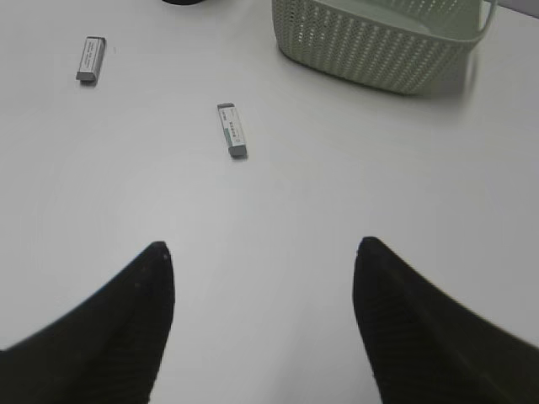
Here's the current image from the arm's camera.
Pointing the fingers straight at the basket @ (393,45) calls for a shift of 12 centimeters right and 3 centimeters up.
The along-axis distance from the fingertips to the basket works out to 29 centimeters.
